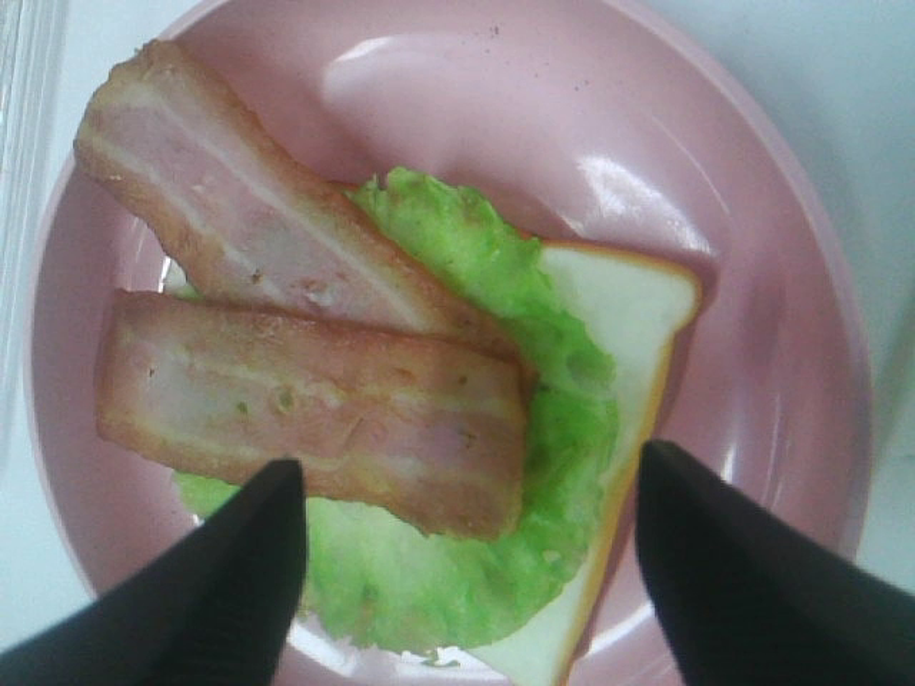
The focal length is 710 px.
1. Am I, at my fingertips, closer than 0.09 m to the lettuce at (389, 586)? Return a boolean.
true
